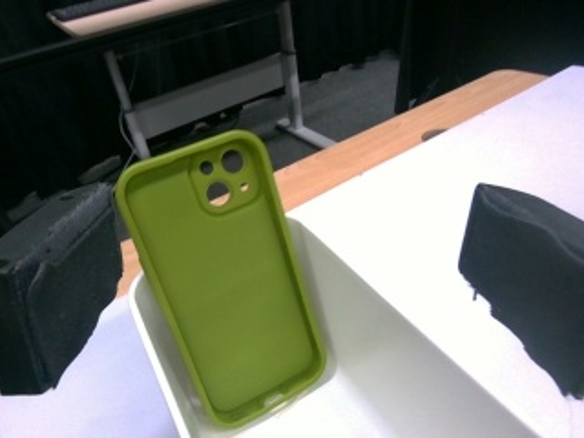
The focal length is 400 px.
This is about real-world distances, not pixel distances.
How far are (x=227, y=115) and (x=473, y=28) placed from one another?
124.2 cm

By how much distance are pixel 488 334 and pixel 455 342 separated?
0.85 inches

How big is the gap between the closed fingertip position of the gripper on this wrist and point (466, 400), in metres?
0.103

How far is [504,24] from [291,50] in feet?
2.585

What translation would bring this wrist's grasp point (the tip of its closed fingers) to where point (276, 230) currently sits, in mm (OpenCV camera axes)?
(-5, 11, 108)

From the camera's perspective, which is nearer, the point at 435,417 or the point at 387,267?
the point at 435,417

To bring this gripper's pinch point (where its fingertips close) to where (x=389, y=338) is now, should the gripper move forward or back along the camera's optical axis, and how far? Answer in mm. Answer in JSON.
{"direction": "forward", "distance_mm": 69}

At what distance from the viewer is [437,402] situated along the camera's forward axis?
0.533 feet

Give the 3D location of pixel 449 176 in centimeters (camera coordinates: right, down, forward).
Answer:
(15.5, -4.2, 40.4)

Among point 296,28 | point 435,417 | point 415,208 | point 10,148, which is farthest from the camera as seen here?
point 296,28

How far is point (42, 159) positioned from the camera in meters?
1.665

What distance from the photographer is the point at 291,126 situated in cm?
192.0

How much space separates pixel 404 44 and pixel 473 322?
1.381 m

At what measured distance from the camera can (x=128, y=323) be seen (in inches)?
11.45

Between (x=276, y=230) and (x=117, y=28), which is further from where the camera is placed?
(x=117, y=28)

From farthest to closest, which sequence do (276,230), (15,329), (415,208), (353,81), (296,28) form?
(353,81), (296,28), (415,208), (276,230), (15,329)

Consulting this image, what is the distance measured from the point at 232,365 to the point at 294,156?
1.596 m

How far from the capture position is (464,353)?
0.250m

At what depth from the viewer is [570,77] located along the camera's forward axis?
55.2 centimetres

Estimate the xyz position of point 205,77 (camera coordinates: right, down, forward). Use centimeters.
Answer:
(-42.0, -68.3, 188.6)

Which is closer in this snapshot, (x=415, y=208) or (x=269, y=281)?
(x=269, y=281)

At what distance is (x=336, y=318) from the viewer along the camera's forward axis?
0.710 feet

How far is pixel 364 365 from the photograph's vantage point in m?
0.208

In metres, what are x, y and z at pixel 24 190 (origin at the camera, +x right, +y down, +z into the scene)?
(-1.201, -0.127, 1.686)

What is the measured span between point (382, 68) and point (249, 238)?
8.422 ft

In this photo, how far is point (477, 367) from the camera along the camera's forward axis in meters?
0.242

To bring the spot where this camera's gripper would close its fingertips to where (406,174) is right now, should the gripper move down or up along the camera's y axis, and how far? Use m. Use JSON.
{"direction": "up", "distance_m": 0.041}
